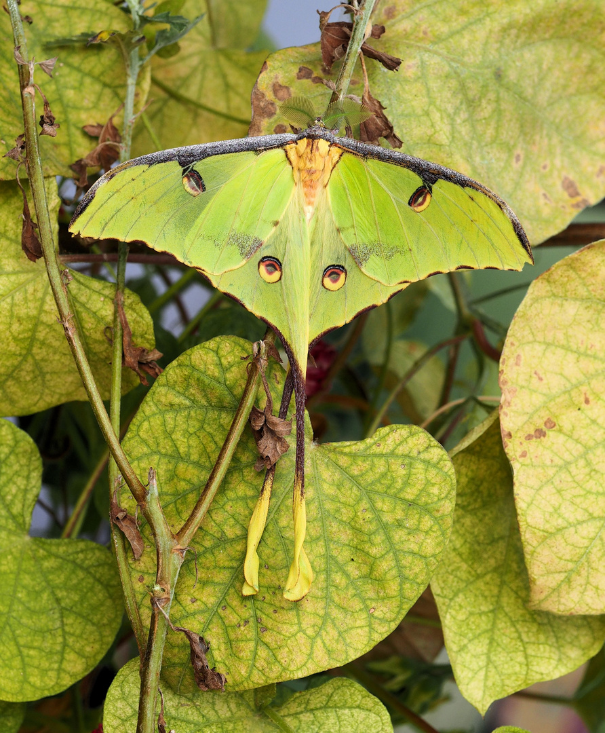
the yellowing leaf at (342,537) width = 86 millimetres
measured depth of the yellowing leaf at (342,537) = 252 millimetres
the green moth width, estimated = 116 millimetres
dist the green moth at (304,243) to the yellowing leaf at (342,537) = 76 millimetres
